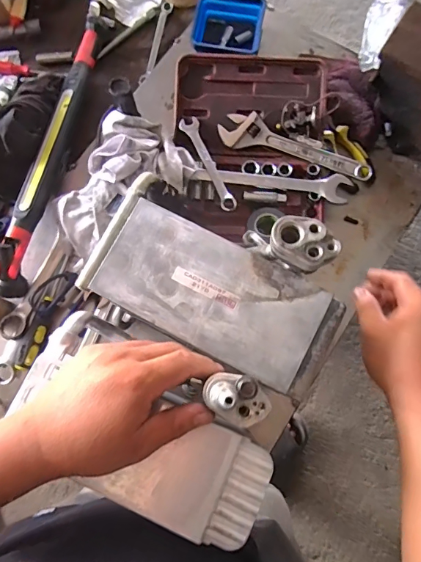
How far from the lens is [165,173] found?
601 mm

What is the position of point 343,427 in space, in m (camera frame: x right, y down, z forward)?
(0.422, 0.464, 1.331)

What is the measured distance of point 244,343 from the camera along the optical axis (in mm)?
372

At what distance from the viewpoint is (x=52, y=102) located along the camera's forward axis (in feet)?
2.292

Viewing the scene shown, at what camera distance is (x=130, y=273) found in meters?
0.389

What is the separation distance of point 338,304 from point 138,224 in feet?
0.662

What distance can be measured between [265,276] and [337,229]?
0.311m

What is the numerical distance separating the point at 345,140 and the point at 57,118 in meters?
0.458

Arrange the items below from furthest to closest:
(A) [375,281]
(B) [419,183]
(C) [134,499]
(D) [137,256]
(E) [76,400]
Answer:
(B) [419,183] > (A) [375,281] > (D) [137,256] > (C) [134,499] > (E) [76,400]

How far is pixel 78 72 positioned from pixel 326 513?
52.08 inches

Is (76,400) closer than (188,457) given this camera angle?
Yes

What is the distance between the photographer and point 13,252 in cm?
58.9

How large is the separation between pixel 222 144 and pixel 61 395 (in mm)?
472

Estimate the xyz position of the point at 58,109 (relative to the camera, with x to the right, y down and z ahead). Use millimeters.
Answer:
(-244, -275, 674)

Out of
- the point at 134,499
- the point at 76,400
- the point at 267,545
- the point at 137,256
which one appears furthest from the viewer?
the point at 267,545

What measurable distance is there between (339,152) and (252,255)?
1.266ft

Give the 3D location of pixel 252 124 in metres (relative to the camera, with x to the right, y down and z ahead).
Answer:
(0.065, -0.242, 0.649)

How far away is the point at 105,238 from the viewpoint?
400mm

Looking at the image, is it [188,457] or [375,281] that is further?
[375,281]

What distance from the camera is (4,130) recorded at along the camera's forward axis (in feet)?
1.989

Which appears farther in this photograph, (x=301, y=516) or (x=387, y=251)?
(x=301, y=516)

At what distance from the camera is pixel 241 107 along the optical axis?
2.192 feet

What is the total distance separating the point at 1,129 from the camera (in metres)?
0.606
